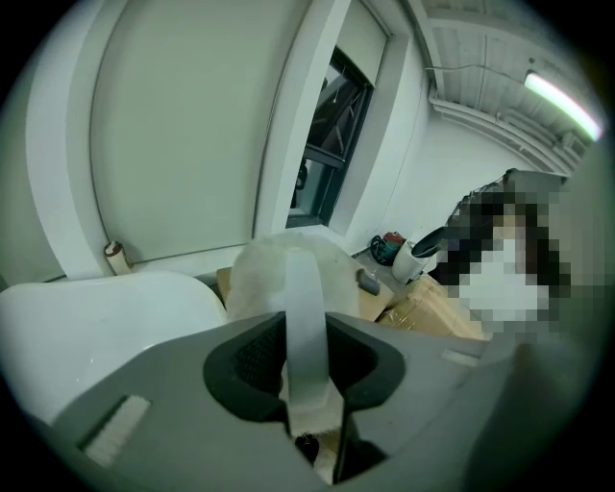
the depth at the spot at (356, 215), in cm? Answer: roughly 133.1 centimetres
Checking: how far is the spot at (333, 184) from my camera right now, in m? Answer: roughly 1.365 metres
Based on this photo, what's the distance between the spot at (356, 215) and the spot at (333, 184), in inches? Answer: roughly 15.2 inches
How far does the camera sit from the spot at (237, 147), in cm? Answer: roughly 56.8 centimetres
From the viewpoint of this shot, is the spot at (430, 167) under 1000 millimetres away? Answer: nope
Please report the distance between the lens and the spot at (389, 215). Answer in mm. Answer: roughly 2083 millimetres
